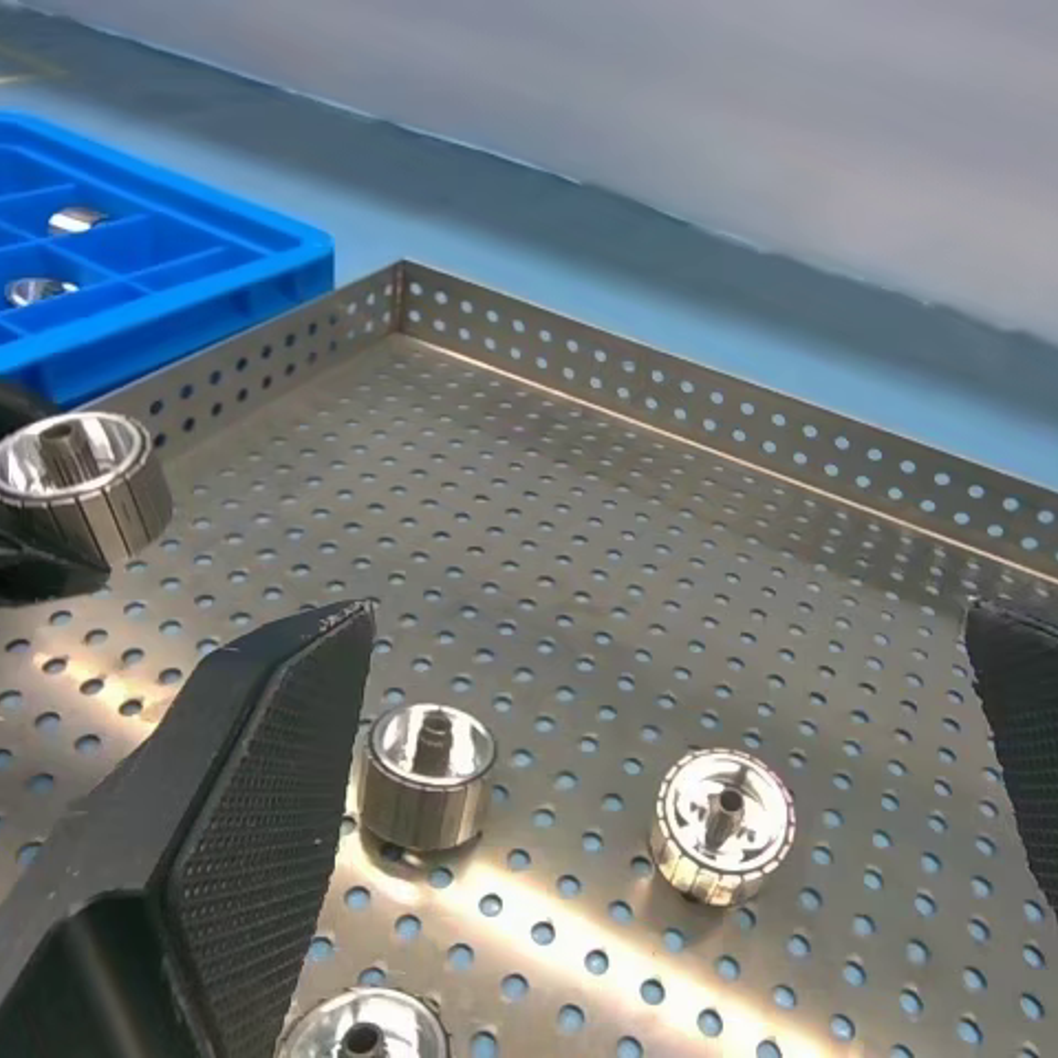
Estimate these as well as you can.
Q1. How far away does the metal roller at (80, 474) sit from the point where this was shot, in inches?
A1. 7.8 inches

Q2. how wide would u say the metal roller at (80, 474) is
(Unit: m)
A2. 0.037 metres

